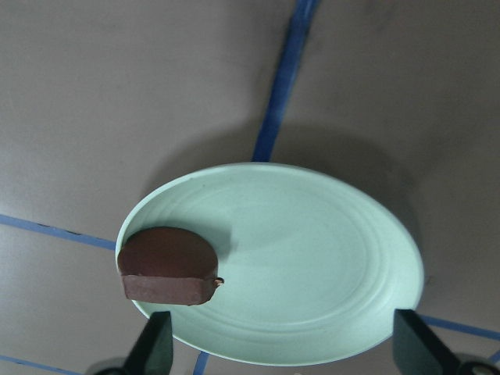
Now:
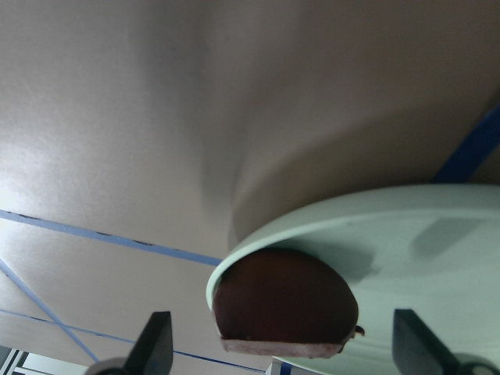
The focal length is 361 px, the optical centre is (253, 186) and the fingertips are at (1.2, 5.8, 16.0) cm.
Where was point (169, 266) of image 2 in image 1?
[92, 258]
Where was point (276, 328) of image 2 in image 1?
[160, 268]
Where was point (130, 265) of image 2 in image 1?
[61, 258]
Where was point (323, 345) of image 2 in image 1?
[192, 281]
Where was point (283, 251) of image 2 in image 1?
[169, 227]
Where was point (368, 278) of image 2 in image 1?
[233, 252]
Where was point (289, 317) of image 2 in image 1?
[169, 261]
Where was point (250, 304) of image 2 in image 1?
[143, 254]
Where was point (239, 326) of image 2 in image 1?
[134, 268]
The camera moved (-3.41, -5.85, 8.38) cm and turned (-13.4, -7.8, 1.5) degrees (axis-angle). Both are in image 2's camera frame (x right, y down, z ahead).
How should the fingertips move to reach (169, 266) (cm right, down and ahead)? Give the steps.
In image 1: (92, 258)
Lens distortion: small
Corrected for the turn = (92, 258) rotated by (13.4, 7.8, -1.5) degrees = (151, 174)
Disparity in y = 174 − 266 = -92 px
Pixels from centre = 174 − 186 = -12 px
Depth = (focal length × move down − pixels from centre × move ahead) ÷ disparity = (361 × (-5.85) − (-12) × 8.38) ÷ (-92) = (-2111.85 − (-100.56)) ÷ (-92) = -2011.29 ÷ (-92) = 21.9 cm
Right of the camera = (x − centre x) × depth ÷ focal length = (169 − 253) × 21.9 ÷ 361 = -5.1 cm
Down from the camera = (y − centre y) × depth ÷ focal length = (266 − 186) × 21.9 ÷ 361 = 4.9 cm
Offset = (right, down, depth) − fingertips = (-5.1, 4.9, 21.9) − (1.2, 5.8, 16.0) = (-6.3, -0.9, 5.9) cm
Is that point where the fingertips would close? no
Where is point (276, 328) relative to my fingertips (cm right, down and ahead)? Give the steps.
In image 1: (160, 268)
Lens distortion: small
Corrected for the turn = (160, 268) rotated by (13.4, 7.8, -1.5) degrees = (214, 183)
Disparity in y = 183 − 328 = -145 px
Pixels from centre = 183 − 186 = -3 px
Depth = (focal length × move down − pixels from centre × move ahead) ÷ disparity = (361 × (-5.85) − (-3) × 8.38) ÷ (-145) = (-2111.85 − (-25.14)) ÷ (-145) = -2086.71 ÷ (-145) = 14.4 cm
Right of the camera = (x − centre x) × depth ÷ focal length = (276 − 253) × 14.4 ÷ 361 = 0.9 cm
Down from the camera = (y − centre y) × depth ÷ focal length = (328 − 186) × 14.4 ÷ 361 = 5.7 cm
Offset = (right, down, depth) − fingertips = (0.9, 5.7, 14.4) − (1.2, 5.8, 16.0) = (-0.3, -0.1, -1.6) cm
Is that point where the fingertips would close? yes
